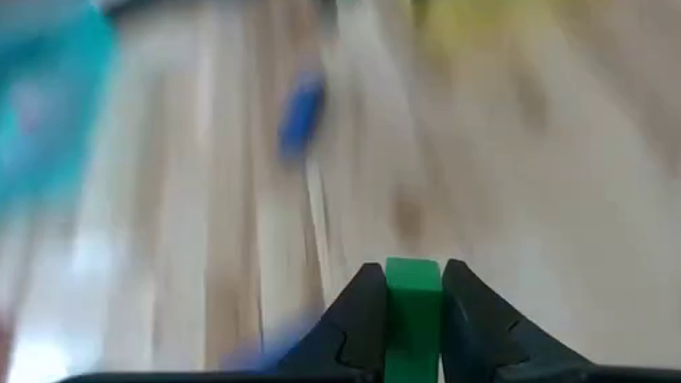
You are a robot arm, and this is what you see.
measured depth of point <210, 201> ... 14.4 inches
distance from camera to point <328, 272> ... 11.4 inches
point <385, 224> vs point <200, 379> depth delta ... 10.1 inches
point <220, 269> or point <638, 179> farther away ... point <220, 269>
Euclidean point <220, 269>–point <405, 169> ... 6.0 inches
